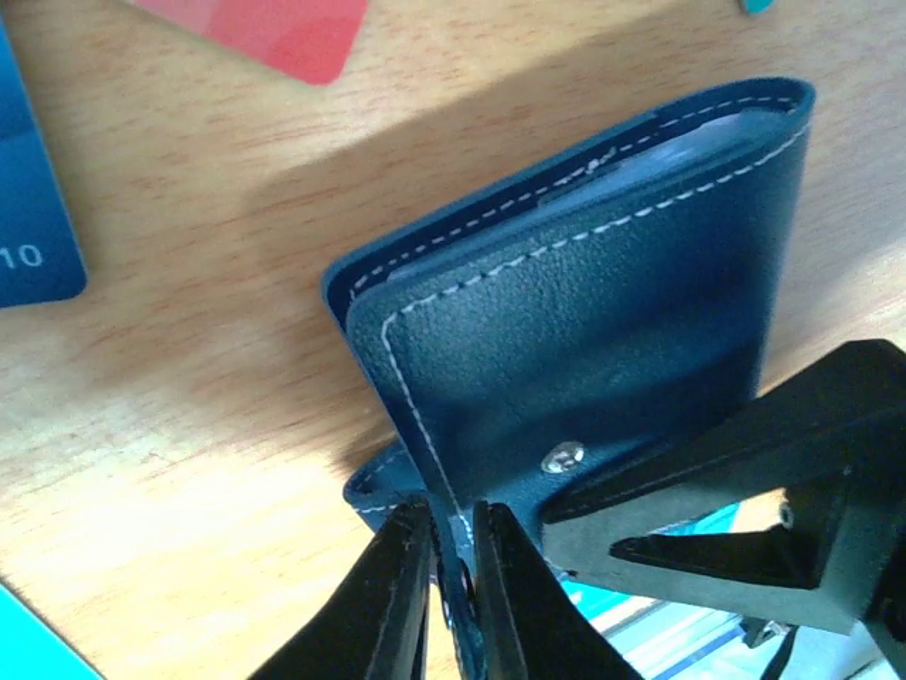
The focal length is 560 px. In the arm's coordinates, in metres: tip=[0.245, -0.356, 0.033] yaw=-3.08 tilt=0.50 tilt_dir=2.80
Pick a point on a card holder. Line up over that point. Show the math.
Card holder: at (576, 308)
Going straight down, the gripper lands at: (440, 510)
Gap right in the picture ≈ 0.023 m
Gap up in the picture ≈ 0.038 m
Picture right, in the arm's axes = (cos(yaw), sin(yaw)) = (cos(-3.08), sin(-3.08)) = (-0.998, -0.062)
Picture up, in the arm's axes = (-sin(yaw), cos(yaw)) = (0.062, -0.998)
Move = gap right * picture right + gap up * picture up = 0.023 * (-0.998, -0.062) + 0.038 * (0.062, -0.998) = (-0.021, -0.039) m
New position = tip + move = (0.245, -0.356) + (-0.021, -0.039) = (0.224, -0.395) m
Length of the move = sqrt((-0.021)^2 + (-0.039)^2) = 0.044 m
Lined up before moving (within 0.02 m)? 0.044 >= 0.02, so no
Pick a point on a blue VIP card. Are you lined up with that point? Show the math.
Blue VIP card: at (43, 268)
Going straight down, the gripper lands at: (440, 510)
Gap right in the picture ≈ -0.043 m
Gap up in the picture ≈ 0.053 m
Picture right, in the arm's axes = (cos(yaw), sin(yaw)) = (cos(-3.08), sin(-3.08)) = (-0.998, -0.062)
Picture up, in the arm's axes = (-sin(yaw), cos(yaw)) = (0.062, -0.998)
Move = gap right * picture right + gap up * picture up = -0.043 * (-0.998, -0.062) + 0.053 * (0.062, -0.998) = (0.046, -0.050) m
New position = tip + move = (0.245, -0.356) + (0.046, -0.050) = (0.291, -0.406) m
Length of the move = sqrt(0.046^2 + (-0.050)^2) = 0.068 m
Lined up (within 0.02 m)? 0.068 >= 0.02, so no
